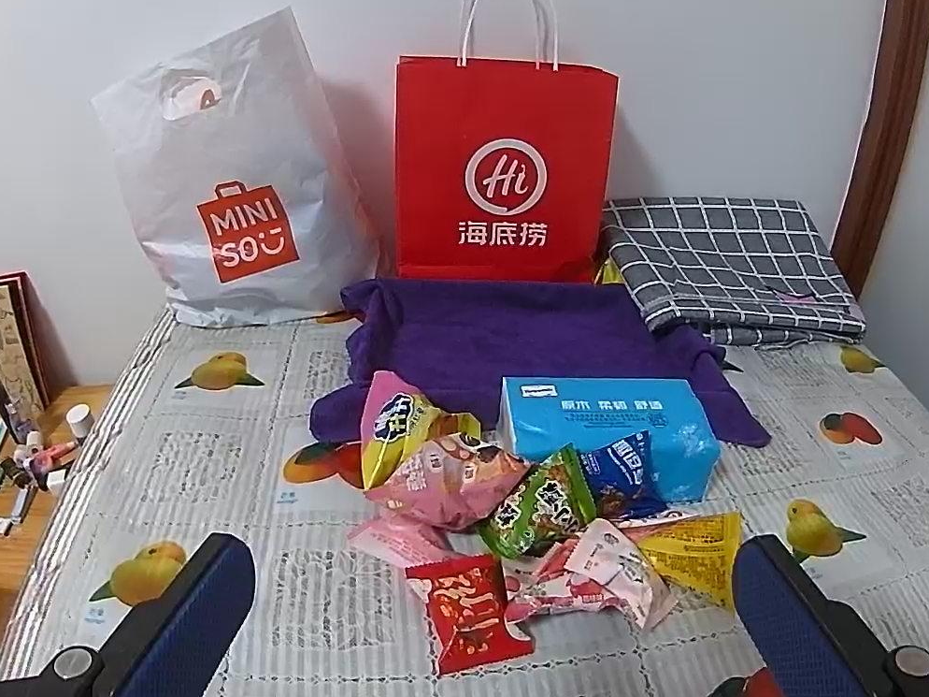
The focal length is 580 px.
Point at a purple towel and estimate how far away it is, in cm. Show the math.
Pixel: (450, 339)
Endpoints: (350, 360), (719, 364)
Apparent size = √((719 - 350)² + (364 - 360)²) = 369 px
True size ≈ 34.5 cm
Depth = focal length × true size / apparent size = 580 × 34.5 / 369 = 54.2 cm
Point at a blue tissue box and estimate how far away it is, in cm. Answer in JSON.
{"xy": [543, 415], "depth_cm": 40.5}
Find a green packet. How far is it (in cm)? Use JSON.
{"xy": [549, 508], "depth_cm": 36.0}
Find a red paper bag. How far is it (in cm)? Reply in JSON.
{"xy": [502, 145], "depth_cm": 54.8}
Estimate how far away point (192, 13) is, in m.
0.491
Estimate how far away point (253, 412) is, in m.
0.474
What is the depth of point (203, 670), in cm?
8.0
